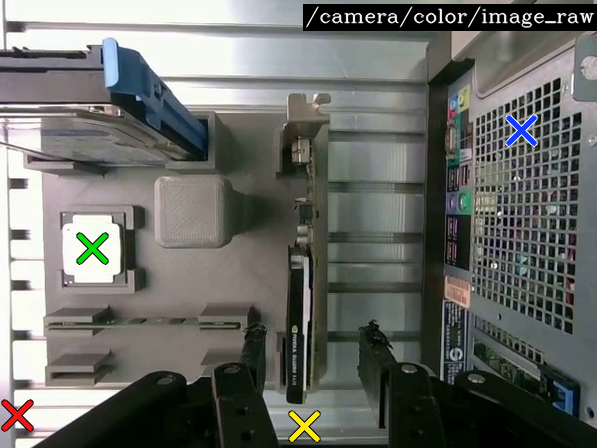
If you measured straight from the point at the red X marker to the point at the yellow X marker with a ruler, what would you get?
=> 9.1in
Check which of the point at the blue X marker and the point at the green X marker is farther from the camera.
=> the point at the green X marker
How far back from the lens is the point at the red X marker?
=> 11.5in
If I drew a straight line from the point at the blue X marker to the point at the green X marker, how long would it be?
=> 11.1in
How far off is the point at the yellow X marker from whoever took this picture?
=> 11.6in
